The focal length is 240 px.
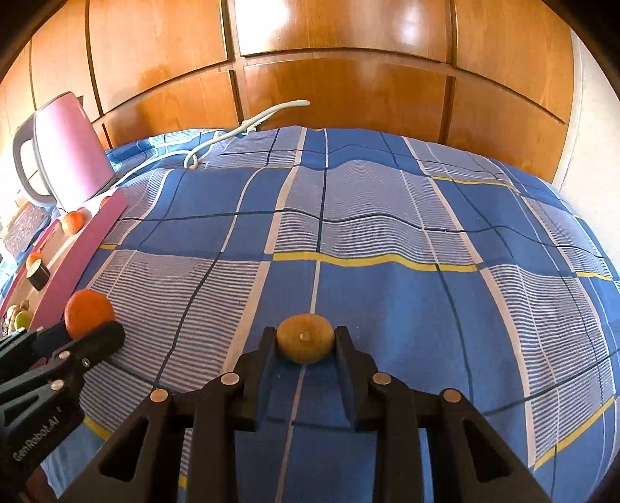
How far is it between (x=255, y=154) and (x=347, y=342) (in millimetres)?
302

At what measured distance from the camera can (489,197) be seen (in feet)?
0.74

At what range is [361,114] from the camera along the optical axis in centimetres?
35.4

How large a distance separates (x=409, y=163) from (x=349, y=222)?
16.7cm

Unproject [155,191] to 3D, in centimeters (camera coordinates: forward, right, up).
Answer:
(26.3, -20.2, 10.6)

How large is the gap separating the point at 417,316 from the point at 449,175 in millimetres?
239

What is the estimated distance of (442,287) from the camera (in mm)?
147

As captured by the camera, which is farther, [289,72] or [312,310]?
[289,72]

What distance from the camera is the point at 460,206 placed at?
21.3 centimetres

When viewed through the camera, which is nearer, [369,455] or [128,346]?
[369,455]

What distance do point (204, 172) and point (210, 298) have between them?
204 millimetres

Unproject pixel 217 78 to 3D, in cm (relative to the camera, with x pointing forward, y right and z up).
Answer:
(31.4, -16.3, 35.8)

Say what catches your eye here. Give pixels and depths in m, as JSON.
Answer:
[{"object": "blue checked cloth", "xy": [388, 216], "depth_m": 0.193}]

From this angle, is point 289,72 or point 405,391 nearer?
point 405,391

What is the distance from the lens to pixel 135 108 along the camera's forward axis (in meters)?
0.34

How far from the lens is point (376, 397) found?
0.07 meters

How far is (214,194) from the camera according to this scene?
24.5cm

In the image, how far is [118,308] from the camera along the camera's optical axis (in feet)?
0.47
